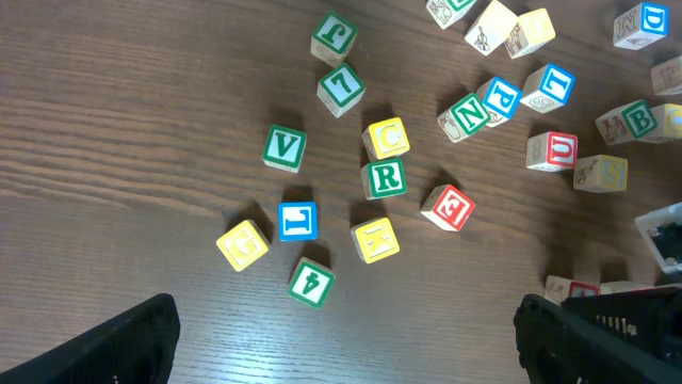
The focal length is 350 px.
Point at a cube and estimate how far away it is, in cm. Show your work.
Position in the image: (242, 244)
Edges: (225, 258), (260, 231)
Apparent size = √((260 − 225)² + (258 − 231)²) = 44 px
Real size ≈ 3.3 cm
Distance from the camera = focal length × real size / apparent size = 350 × 3.3 / 44 = 26.2 cm
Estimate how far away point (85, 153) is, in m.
0.29
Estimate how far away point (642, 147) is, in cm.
35.8
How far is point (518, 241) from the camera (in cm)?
33.3
